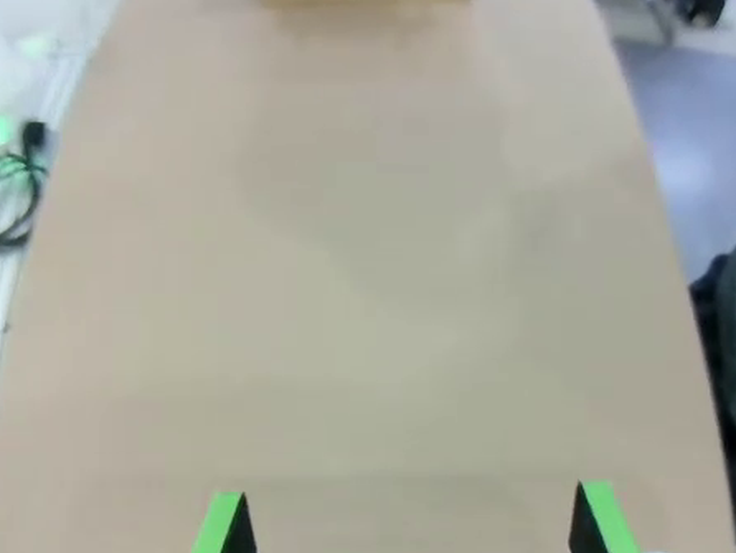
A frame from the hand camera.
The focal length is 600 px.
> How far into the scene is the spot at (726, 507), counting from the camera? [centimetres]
The spot at (726, 507) sits about 37.9 cm away.
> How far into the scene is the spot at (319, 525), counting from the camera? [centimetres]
The spot at (319, 525) sits about 38.8 cm away.
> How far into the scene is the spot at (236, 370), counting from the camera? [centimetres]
The spot at (236, 370) sits about 44.5 cm away.
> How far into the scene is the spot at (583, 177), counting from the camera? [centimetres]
The spot at (583, 177) sits about 52.7 cm away.
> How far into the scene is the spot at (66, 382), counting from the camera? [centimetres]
The spot at (66, 382) sits about 44.3 cm away.
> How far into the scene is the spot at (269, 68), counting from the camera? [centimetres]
The spot at (269, 68) sits about 60.2 cm away.
